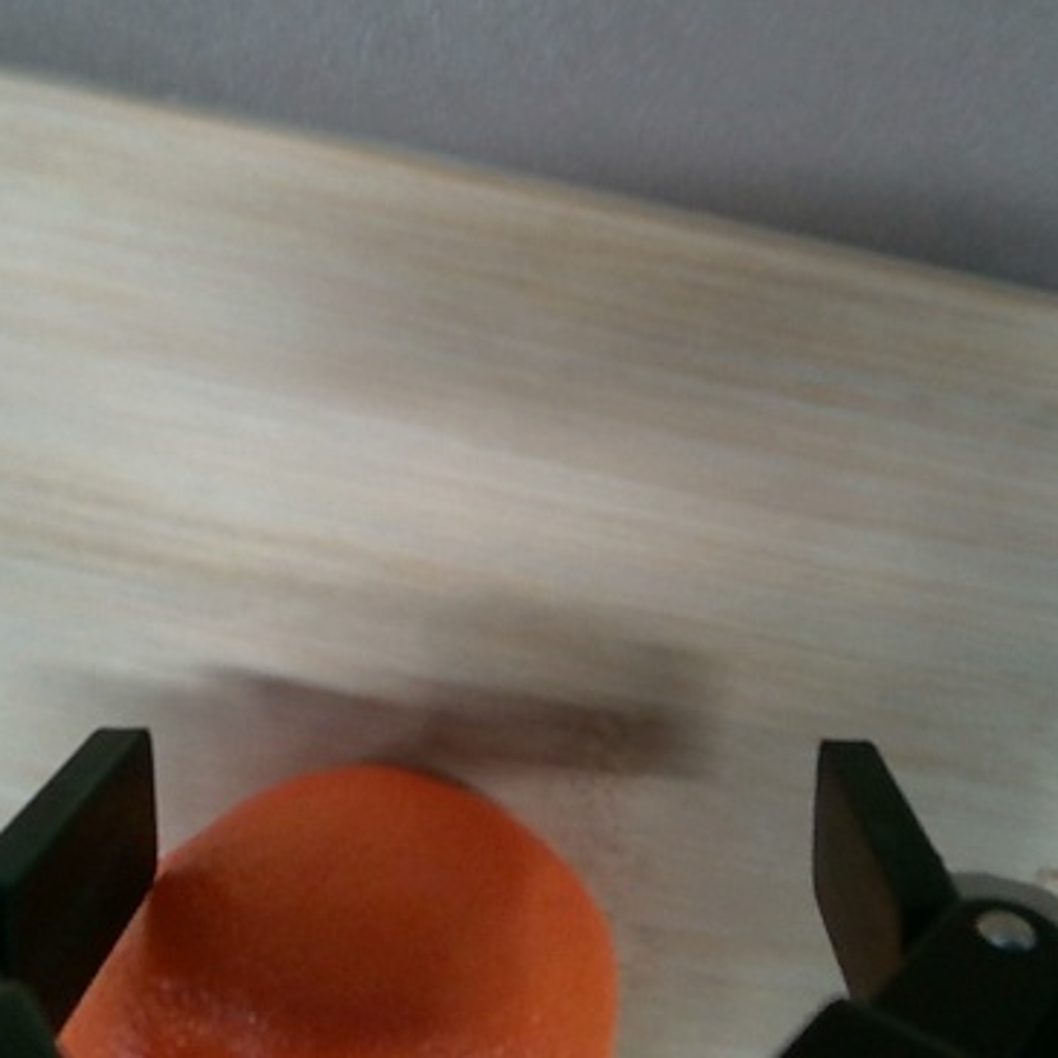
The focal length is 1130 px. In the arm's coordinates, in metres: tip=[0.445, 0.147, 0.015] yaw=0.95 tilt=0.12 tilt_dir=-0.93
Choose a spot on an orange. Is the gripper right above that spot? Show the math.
Orange: at (363, 911)
Spot straight below the gripper: (486, 799)
Gap right in the picture ≈ -0.013 m
Gap up in the picture ≈ -0.001 m
Picture right, in the arm's axes = (cos(yaw), sin(yaw)) = (cos(0.95), sin(0.95)) = (0.582, 0.813)
Picture up, in the arm's axes = (-sin(yaw), cos(yaw)) = (-0.813, 0.582)
Move = gap right × picture right + gap up × picture up = -0.013 × (0.582, 0.813) + (-0.001) × (-0.813, 0.582) = (-0.007, -0.011) m
Target = tip + move = (0.445, 0.147) + (-0.007, -0.011) = (0.438, 0.136) m
Distance to move = √((-0.007)² + (-0.011)²) = 0.013 m
Lined up (within 0.02 m)? 0.013 < 0.02, so yes
